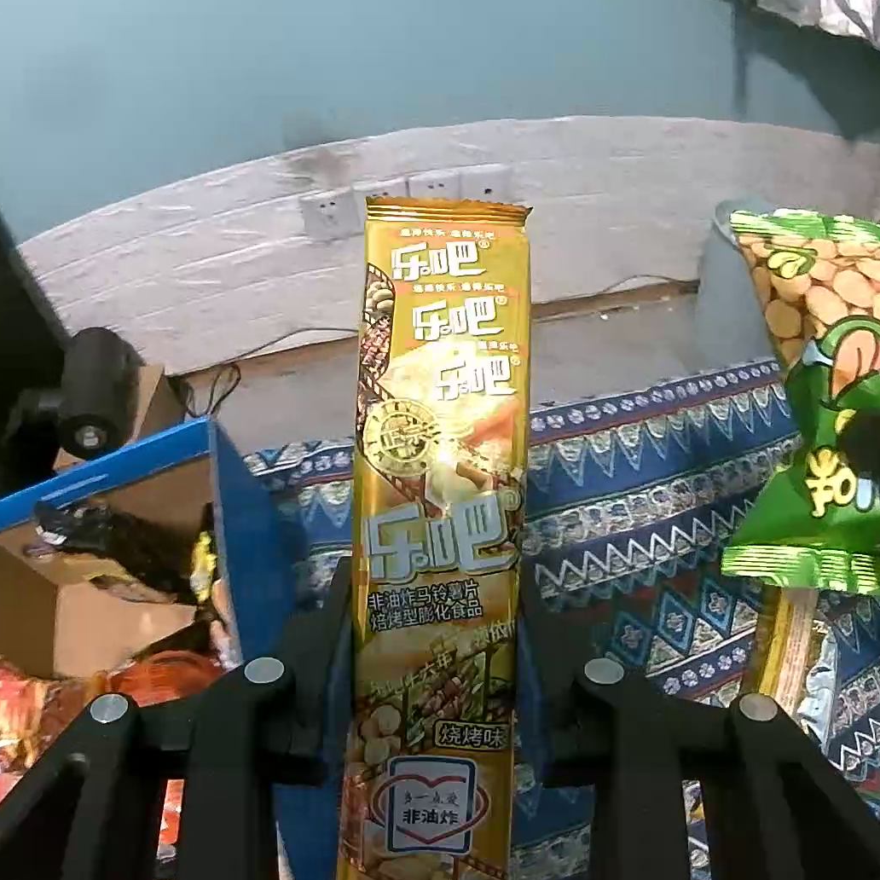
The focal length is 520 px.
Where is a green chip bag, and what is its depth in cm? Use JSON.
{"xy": [847, 291], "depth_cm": 12.3}
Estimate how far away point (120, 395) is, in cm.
76.2
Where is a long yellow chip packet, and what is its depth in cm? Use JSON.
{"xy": [439, 467], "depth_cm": 10.6}
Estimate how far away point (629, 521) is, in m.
0.342
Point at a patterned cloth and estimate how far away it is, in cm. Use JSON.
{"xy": [638, 483], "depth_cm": 35.7}
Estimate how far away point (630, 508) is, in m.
0.347
